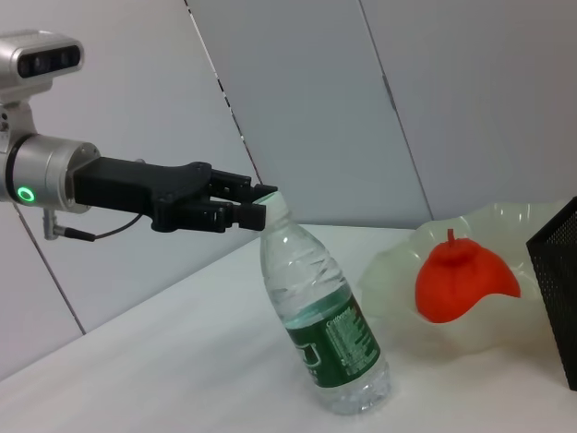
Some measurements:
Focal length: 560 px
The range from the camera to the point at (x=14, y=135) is 41.9 cm.
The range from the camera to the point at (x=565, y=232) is 37.0 cm.
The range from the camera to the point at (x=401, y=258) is 56.4 cm.
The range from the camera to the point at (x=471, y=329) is 41.4 cm.
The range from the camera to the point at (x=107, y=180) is 42.0 cm.
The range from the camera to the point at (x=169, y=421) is 53.7 cm.
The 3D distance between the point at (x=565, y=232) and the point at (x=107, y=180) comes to 32.3 cm.
